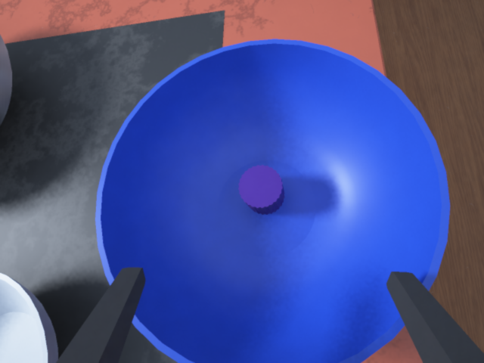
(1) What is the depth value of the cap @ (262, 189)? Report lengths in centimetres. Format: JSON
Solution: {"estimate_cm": 16.2}
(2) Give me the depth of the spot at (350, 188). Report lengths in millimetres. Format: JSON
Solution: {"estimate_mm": 168}
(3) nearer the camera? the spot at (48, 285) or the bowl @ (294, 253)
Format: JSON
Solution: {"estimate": "bowl @ (294, 253)"}
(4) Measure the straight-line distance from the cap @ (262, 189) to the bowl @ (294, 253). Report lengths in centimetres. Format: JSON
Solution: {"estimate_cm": 4.7}
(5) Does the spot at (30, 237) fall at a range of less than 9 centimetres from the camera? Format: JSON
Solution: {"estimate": false}
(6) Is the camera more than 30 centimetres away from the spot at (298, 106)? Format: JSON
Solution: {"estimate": false}
